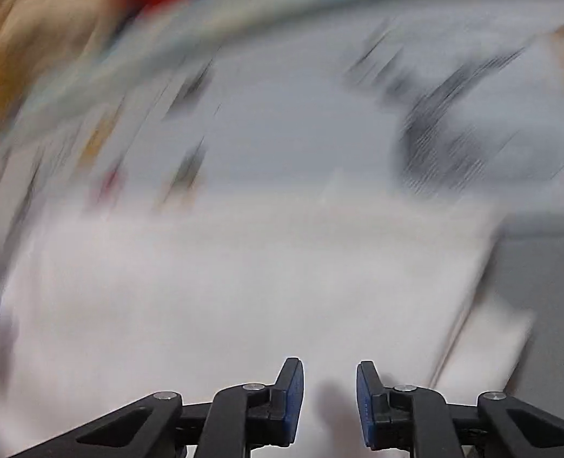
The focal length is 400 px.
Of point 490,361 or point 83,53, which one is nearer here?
point 490,361

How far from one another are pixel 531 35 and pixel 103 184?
19.60 inches

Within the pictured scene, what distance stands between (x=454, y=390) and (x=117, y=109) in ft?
1.979

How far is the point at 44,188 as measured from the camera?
0.568 m

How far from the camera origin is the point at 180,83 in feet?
1.731

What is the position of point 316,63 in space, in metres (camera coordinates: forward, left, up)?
(0.405, -0.033, 0.177)

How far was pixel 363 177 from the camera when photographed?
0.288 m

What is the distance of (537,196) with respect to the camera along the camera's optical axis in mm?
218

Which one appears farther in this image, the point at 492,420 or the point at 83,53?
the point at 83,53

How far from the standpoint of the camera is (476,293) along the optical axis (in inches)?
8.01

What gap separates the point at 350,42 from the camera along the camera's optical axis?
404 mm

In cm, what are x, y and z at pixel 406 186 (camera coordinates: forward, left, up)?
(26.6, -8.4, 3.1)

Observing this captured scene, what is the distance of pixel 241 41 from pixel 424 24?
257 mm

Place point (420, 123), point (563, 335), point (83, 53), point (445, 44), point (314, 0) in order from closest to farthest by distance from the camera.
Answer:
point (563, 335)
point (420, 123)
point (445, 44)
point (314, 0)
point (83, 53)

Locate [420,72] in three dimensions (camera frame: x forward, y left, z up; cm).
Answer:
(32.9, -11.9, 14.4)

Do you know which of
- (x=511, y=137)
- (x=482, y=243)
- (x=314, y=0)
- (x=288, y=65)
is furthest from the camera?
(x=314, y=0)

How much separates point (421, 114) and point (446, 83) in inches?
1.78

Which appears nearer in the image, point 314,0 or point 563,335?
point 563,335

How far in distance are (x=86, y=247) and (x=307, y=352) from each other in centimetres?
23.2

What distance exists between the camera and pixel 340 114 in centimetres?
33.9

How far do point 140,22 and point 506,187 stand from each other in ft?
2.987

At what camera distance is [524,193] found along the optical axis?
223 millimetres

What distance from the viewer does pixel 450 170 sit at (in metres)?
0.258
